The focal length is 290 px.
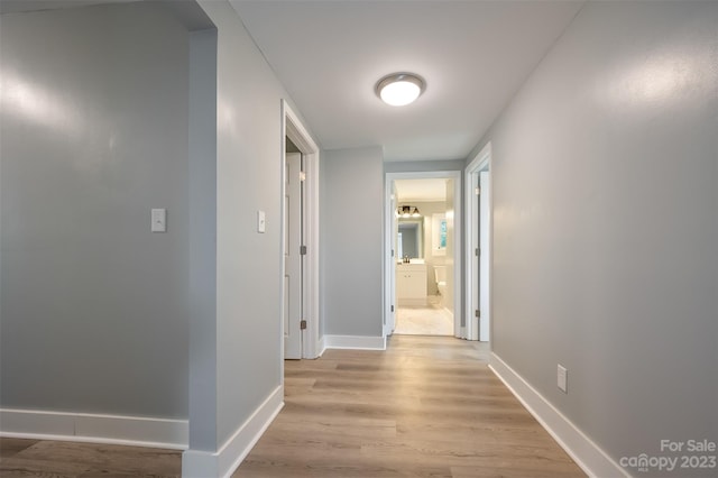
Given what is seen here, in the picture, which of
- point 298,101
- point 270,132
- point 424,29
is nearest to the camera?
point 424,29

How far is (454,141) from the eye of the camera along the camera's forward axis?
307 centimetres

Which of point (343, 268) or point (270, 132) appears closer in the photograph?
point (270, 132)

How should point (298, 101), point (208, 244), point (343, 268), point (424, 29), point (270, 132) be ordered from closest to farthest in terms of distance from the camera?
point (208, 244) < point (424, 29) < point (270, 132) < point (298, 101) < point (343, 268)

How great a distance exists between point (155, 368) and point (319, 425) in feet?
3.06

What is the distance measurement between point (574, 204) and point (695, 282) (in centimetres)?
63

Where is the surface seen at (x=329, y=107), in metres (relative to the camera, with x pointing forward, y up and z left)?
(2.33, 1.06, 0.24)

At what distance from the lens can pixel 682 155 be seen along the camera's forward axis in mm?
894

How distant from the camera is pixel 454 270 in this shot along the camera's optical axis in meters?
3.66

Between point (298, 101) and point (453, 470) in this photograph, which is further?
point (298, 101)

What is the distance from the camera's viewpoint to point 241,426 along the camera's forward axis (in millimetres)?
1420

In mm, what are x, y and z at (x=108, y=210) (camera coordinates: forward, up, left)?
(1527, 150, 1317)

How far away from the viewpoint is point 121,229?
152cm

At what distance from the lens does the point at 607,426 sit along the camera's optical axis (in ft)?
3.96

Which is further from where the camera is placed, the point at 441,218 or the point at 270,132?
the point at 441,218

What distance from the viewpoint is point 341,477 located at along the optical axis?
1.28 metres

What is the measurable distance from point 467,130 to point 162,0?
8.04ft

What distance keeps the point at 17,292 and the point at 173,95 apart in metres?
1.35

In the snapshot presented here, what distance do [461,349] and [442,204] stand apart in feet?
14.2

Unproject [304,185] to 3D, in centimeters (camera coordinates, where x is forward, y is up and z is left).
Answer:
(289, 53, 54)

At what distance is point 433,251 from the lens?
6723 mm

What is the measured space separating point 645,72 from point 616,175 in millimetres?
360

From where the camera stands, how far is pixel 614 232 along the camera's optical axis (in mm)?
1167
